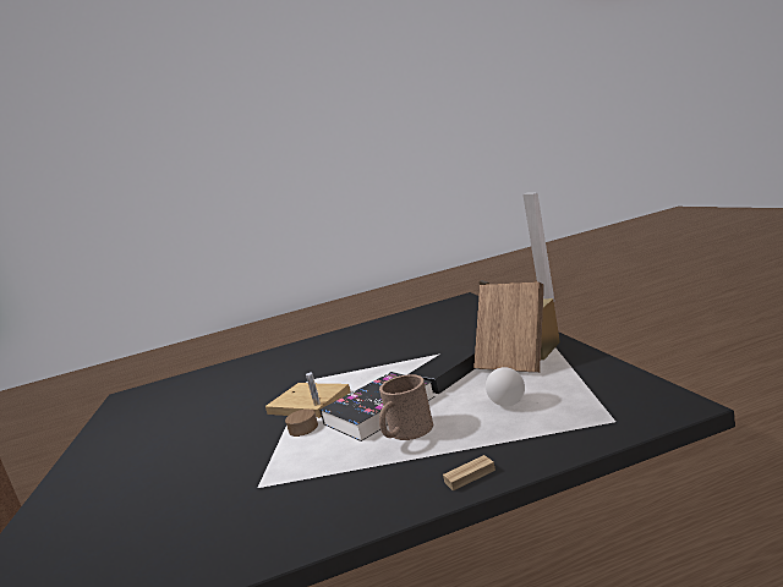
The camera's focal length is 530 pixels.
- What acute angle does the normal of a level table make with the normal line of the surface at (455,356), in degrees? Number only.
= 1
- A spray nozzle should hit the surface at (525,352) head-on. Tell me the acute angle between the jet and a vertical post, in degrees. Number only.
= 60
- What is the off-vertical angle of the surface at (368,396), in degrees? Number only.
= 90
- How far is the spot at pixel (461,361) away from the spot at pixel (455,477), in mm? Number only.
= 370
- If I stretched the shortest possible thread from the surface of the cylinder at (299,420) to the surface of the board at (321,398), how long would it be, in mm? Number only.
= 14
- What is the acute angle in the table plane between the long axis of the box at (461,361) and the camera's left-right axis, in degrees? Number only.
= 45
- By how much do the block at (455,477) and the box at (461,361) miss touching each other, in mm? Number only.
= 265
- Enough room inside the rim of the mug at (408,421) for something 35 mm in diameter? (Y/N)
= Y
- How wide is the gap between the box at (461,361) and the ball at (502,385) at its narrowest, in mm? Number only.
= 117
